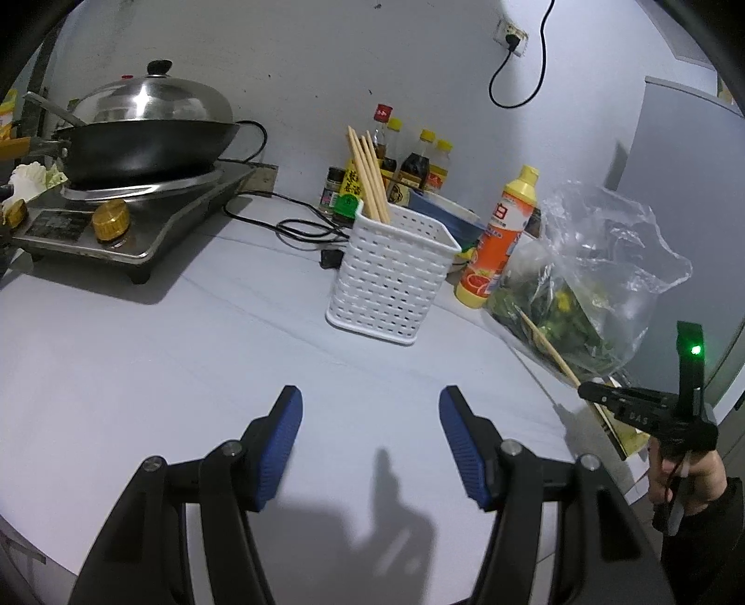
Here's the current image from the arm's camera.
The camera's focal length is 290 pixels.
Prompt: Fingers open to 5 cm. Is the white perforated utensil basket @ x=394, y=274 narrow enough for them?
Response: nope

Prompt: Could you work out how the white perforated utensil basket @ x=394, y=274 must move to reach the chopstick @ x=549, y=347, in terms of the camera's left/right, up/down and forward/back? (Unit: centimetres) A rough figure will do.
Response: right by 23 cm, down by 8 cm and forward by 9 cm

